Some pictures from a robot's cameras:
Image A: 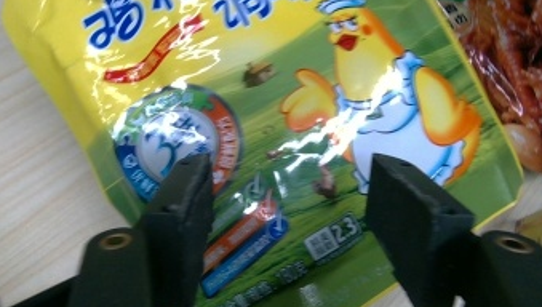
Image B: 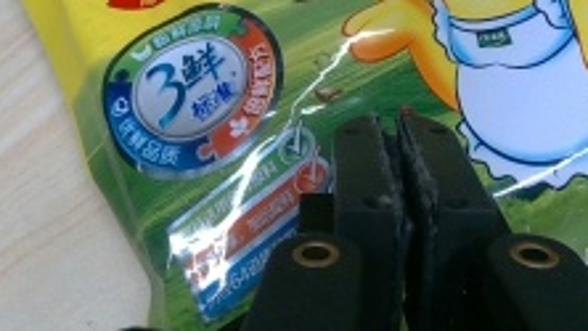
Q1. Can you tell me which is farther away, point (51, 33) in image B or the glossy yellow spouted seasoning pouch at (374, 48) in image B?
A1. point (51, 33) in image B

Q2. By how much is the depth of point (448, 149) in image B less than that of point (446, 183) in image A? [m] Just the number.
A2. 0.043

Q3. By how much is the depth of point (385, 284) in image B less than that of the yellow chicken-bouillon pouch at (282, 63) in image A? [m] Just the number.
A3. 0.048

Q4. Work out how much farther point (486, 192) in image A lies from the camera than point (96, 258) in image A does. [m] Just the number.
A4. 0.079

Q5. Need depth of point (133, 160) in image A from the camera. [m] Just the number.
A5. 0.111

